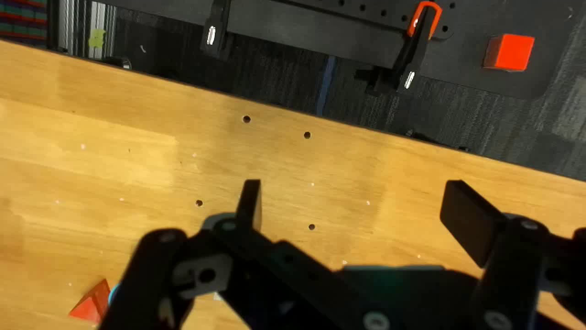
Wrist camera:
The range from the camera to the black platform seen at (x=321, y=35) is 0.440 m.
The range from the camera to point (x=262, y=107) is 0.425 m.
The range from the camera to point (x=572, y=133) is 1.226 m.
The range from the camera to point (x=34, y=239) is 0.460 m.
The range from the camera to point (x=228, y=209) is 0.457 m.
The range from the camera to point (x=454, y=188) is 0.151 m.
